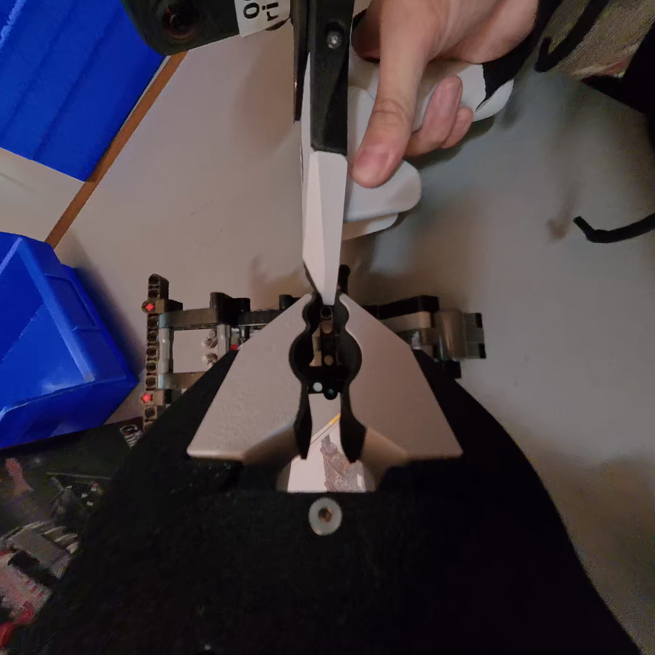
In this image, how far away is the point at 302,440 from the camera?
0.075m

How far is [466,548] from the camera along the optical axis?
4.6 cm

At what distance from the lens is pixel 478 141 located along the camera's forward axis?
0.657 ft

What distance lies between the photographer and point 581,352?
171mm

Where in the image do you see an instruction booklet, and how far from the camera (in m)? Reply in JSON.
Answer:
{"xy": [329, 467], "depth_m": 0.216}

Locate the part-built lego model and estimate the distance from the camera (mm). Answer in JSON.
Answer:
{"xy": [198, 315], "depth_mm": 150}

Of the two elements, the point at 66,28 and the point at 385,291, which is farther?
the point at 66,28

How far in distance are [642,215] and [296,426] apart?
0.786 feet

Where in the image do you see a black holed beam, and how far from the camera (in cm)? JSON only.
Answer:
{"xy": [328, 340], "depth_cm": 13.9}

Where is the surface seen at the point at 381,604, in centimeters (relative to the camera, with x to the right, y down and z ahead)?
(0.8, 4.1, 4.0)

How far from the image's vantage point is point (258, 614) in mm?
39

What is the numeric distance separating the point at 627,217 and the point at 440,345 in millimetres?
156

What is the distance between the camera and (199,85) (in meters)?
0.296

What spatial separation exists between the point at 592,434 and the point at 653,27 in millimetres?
253

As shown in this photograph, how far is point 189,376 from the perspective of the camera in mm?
148

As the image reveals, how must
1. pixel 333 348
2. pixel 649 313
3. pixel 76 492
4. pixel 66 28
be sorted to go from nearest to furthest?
1. pixel 333 348
2. pixel 649 313
3. pixel 76 492
4. pixel 66 28

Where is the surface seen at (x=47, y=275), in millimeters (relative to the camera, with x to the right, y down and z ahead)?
(-282, -52, 277)

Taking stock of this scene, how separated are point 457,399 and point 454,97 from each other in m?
0.150

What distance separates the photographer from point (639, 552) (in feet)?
0.507

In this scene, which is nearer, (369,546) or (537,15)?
(369,546)

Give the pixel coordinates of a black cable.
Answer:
(616, 230)
